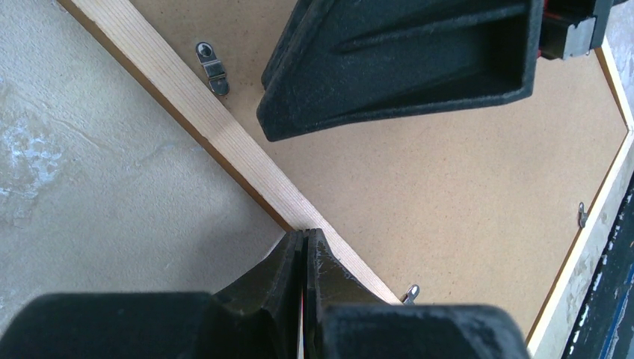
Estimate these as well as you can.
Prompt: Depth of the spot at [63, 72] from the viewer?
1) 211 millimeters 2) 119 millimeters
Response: 2

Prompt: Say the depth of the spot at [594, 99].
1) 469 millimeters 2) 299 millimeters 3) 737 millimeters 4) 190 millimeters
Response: 2

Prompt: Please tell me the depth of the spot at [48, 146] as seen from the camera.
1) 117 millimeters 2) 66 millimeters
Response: 1

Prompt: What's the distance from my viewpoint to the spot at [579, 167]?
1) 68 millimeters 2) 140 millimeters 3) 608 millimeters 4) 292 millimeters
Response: 4

